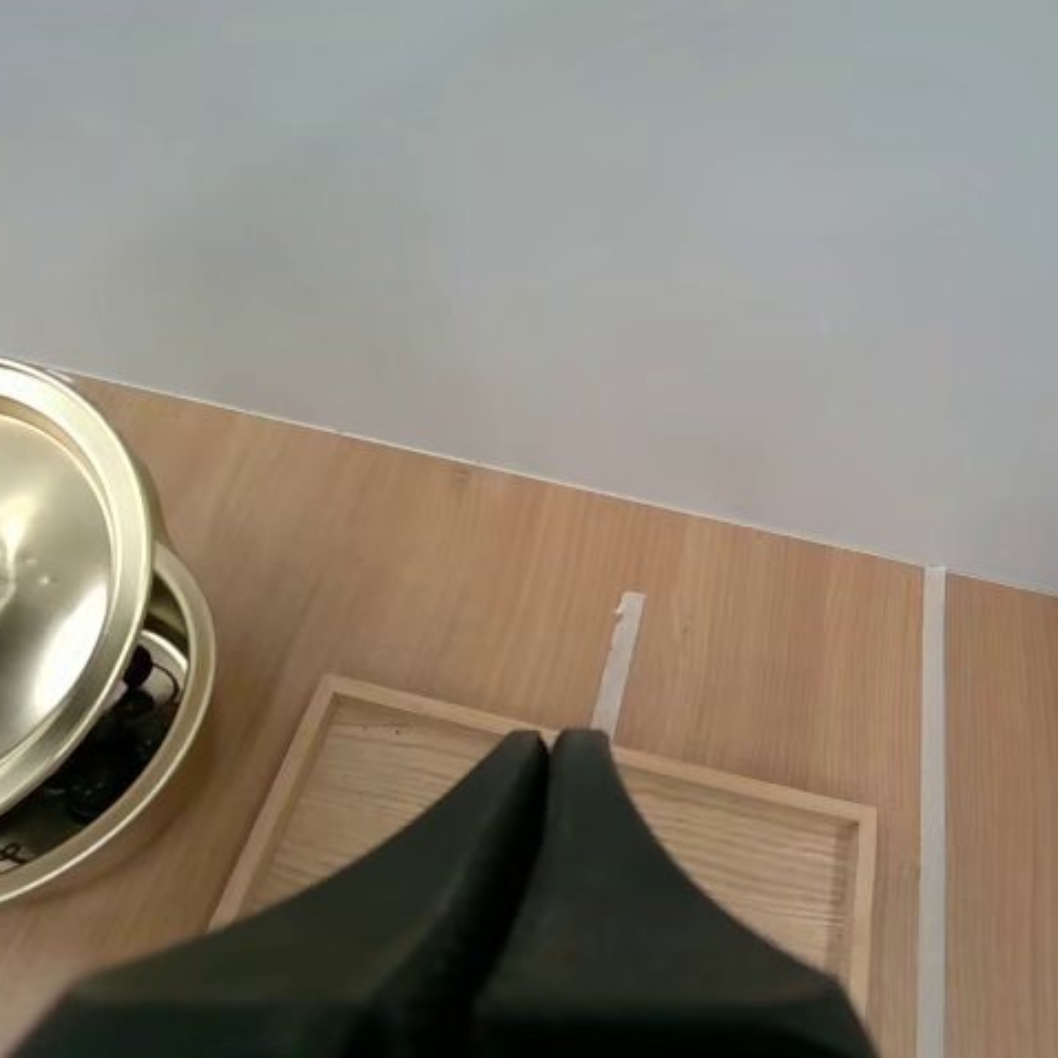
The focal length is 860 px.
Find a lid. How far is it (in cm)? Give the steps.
Pixel: (43, 505)
Edges: (45, 375), (45, 775)
Size in the image = 775 - 375 = 400 px
Real size ≈ 13.8 cm
Depth = focal length * real size / size in the image = 860 * 13.8 / 400 = 29.7 cm
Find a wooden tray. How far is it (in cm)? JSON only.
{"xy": [775, 853], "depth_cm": 38.6}
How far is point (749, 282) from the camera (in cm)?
35.2
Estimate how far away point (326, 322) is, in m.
0.42
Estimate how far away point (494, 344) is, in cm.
41.1
